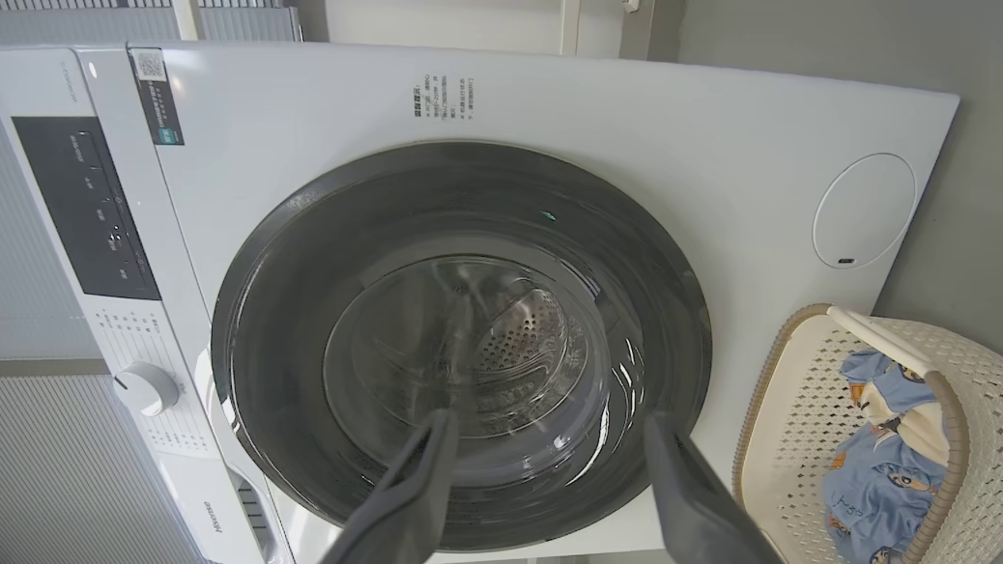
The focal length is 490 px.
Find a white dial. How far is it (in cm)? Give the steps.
Position in the image: (147, 388)
Endpoints: (130, 365), (162, 411)
Size in pixels = sqrt((162 - 130)^2 + (411 - 365)^2) = 56 px
Physical size ≈ 5.3 cm
Depth = focal length * physical size / size in pixels = 490 * 5.3 / 56 = 46.4 cm
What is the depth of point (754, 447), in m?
0.568
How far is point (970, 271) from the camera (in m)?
0.432
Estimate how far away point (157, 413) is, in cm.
47.5
